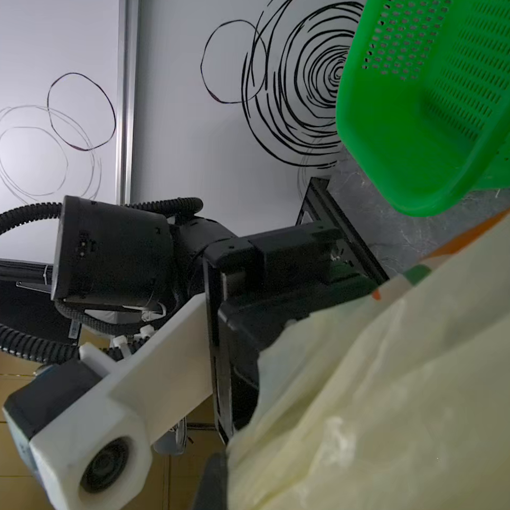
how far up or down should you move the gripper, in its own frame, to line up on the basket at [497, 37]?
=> Up: 120 mm.
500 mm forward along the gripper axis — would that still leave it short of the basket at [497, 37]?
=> No.
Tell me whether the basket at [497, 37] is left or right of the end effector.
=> Right.
